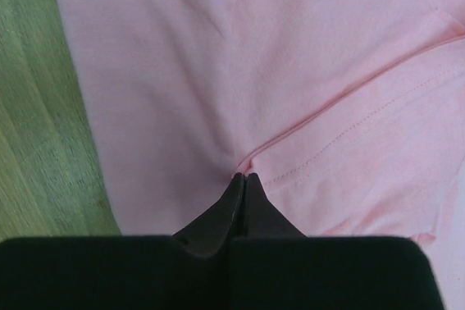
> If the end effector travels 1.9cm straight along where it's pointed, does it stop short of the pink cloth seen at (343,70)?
Yes
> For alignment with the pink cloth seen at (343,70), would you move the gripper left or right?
right
